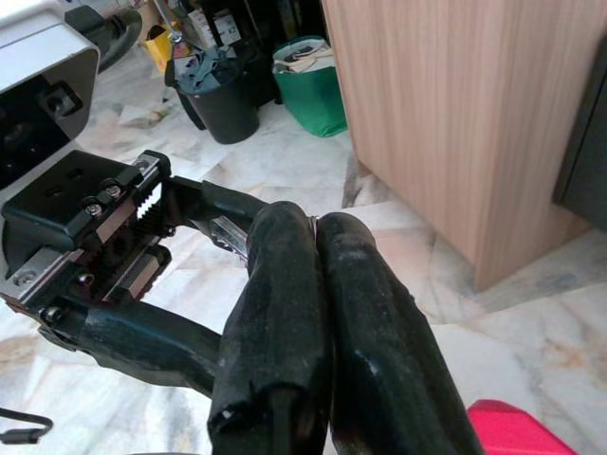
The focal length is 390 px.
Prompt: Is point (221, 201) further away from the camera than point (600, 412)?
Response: No

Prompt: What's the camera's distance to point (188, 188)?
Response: 15.5 centimeters

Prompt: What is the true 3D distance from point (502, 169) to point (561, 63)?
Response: 17.6 centimeters

